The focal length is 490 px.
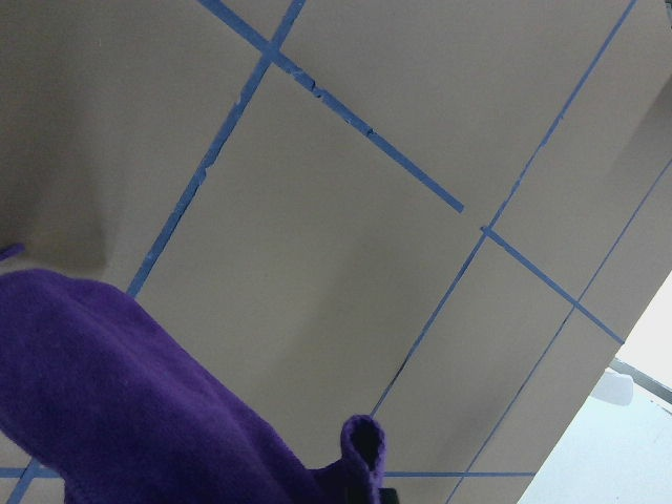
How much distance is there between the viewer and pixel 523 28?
0.531m

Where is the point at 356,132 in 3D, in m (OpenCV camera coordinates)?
(0.019, -0.115, 0.458)

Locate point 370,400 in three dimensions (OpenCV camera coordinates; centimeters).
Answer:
(4.5, 19.7, 66.1)

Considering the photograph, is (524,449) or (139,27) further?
(524,449)

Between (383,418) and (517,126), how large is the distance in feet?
1.425

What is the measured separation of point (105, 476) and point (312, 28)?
1.109ft

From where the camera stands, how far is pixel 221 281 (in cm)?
43.9

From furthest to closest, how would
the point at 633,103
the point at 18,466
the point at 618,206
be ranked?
the point at 618,206, the point at 633,103, the point at 18,466

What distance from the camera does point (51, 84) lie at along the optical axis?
303mm

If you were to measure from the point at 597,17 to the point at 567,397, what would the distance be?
0.863 meters

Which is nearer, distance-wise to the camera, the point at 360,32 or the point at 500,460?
the point at 360,32

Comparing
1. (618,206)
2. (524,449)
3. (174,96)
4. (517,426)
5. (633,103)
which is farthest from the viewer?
(524,449)

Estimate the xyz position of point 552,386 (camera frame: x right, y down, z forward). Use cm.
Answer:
(47.0, 28.7, 106.1)

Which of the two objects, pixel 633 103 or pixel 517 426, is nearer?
pixel 633 103

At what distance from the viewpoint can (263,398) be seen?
53.5 cm

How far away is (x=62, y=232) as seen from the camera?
34.4 centimetres

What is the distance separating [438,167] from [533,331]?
0.477 m

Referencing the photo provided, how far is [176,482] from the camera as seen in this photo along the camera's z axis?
0.678 feet

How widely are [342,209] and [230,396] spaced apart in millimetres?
265

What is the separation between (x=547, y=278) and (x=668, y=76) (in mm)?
372

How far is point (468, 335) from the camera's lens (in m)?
0.748

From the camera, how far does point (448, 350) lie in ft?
2.405

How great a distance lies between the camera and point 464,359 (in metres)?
0.774
